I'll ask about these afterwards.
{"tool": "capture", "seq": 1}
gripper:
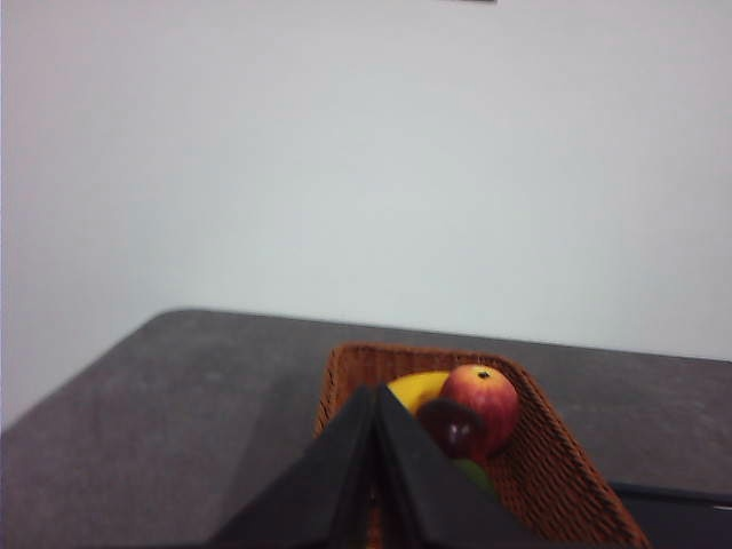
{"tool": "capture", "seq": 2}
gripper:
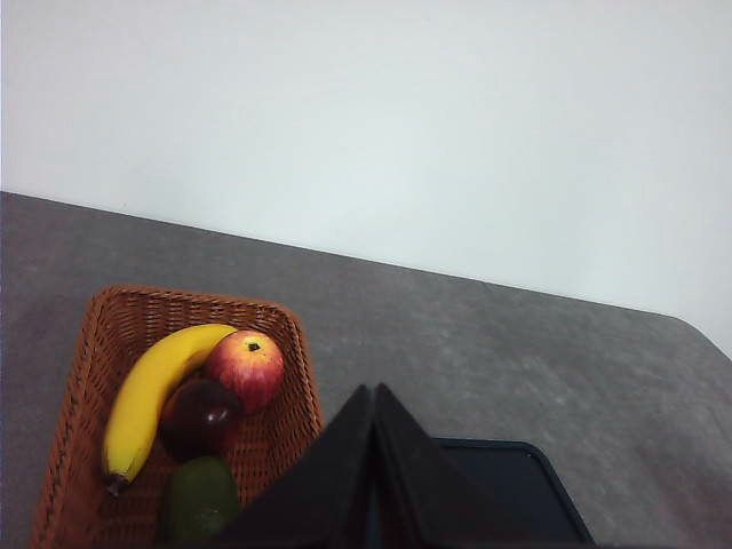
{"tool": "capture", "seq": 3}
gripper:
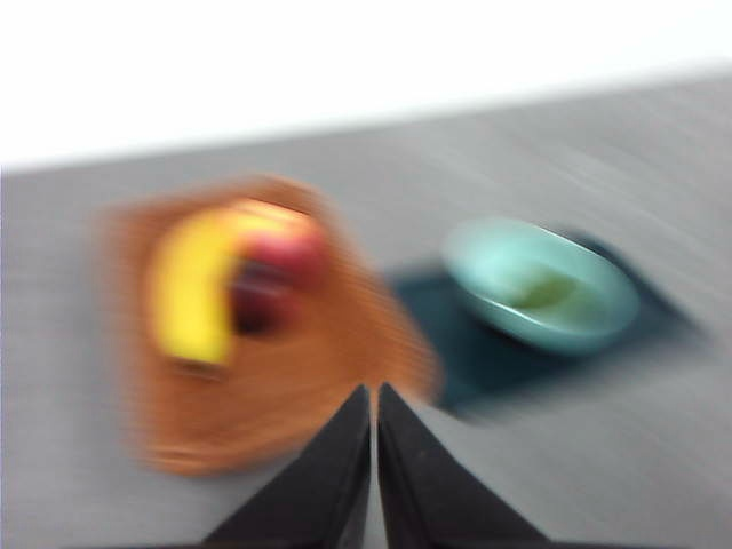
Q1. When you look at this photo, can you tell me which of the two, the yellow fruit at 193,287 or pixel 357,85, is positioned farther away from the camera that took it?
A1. Pixel 357,85 is more distant.

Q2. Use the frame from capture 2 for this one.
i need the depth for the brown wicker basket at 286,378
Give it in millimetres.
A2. Its depth is about 505 mm.

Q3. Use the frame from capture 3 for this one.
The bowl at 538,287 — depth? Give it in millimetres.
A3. 448 mm from the camera.

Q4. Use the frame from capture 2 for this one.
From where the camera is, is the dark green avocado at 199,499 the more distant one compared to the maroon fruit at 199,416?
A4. no

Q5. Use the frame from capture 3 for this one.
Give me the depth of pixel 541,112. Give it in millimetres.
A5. It's roughly 811 mm from the lens.

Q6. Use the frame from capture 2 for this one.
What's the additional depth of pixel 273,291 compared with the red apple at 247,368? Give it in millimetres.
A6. Pixel 273,291 is farther by 239 mm.

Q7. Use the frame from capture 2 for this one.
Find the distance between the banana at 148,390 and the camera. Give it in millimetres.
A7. 425 mm or so.

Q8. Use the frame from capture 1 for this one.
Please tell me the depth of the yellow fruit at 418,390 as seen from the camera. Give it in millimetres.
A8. I'd say 481 mm.

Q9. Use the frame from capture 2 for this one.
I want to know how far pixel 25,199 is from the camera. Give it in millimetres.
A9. Roughly 661 mm.

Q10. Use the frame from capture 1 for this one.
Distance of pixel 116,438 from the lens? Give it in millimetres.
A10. Looks like 443 mm.

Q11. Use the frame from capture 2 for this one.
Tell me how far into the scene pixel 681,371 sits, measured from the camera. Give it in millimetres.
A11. Estimated at 942 mm.

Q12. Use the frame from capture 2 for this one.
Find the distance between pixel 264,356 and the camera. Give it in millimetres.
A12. 468 mm.

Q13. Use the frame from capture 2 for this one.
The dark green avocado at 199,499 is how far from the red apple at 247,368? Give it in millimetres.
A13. approx 124 mm

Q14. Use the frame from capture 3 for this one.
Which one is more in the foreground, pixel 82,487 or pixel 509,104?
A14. Pixel 82,487, it seems.

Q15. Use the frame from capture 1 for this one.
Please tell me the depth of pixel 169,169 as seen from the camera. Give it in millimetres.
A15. 709 mm or so.

